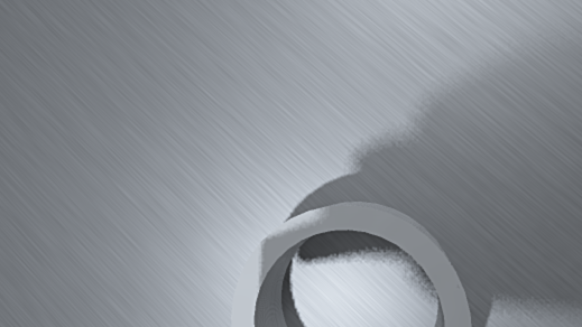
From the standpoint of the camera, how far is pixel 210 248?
10.73 inches

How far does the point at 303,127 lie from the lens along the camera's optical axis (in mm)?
265

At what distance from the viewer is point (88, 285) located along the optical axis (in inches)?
11.29

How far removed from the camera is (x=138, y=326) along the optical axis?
27.9 cm

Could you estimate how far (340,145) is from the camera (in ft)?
0.854

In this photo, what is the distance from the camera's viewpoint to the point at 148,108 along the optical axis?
28.3 cm

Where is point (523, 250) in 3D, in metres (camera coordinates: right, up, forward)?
(0.107, -0.040, 0.240)

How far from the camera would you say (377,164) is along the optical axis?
256 millimetres

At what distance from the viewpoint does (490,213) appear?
0.244m

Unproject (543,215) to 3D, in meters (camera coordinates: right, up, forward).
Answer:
(0.115, -0.024, 0.239)

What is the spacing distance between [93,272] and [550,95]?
0.810 ft

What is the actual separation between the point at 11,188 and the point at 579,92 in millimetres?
298

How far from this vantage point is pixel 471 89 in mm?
248

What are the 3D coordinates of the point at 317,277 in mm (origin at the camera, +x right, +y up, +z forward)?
(13, -56, 260)
